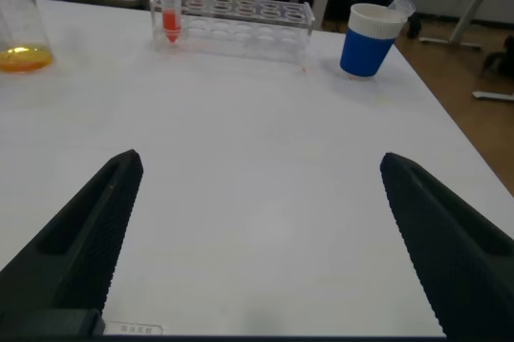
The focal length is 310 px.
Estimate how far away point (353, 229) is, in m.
0.274
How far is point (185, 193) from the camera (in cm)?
28.7
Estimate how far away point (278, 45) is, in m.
0.503
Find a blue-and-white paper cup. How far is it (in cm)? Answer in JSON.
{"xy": [377, 22], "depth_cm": 41.1}
